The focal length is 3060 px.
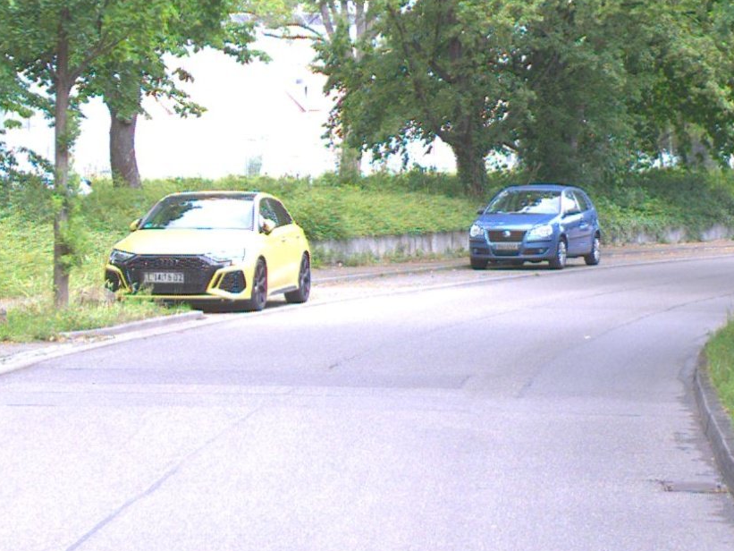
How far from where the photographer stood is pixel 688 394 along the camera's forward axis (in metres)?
23.4

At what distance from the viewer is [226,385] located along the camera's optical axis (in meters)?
23.9

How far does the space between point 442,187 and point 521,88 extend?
7706mm

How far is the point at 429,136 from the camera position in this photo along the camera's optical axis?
240 ft

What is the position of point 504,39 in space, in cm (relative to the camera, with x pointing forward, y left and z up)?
(5888, -264, 451)

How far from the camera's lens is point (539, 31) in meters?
59.9

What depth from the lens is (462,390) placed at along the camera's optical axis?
932 inches

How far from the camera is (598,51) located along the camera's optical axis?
202 feet

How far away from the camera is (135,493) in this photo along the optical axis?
51.7ft

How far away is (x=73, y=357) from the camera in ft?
87.2

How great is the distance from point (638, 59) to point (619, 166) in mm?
4511

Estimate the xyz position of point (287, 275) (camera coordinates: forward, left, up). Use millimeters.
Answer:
(36450, 945, 8)

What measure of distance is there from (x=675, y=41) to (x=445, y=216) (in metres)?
7.55

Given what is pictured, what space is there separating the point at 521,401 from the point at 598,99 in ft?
141

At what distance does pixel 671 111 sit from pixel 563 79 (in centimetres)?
1253

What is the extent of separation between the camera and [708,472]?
57.2ft

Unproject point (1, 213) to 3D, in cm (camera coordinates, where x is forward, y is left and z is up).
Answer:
(4199, 502, 85)
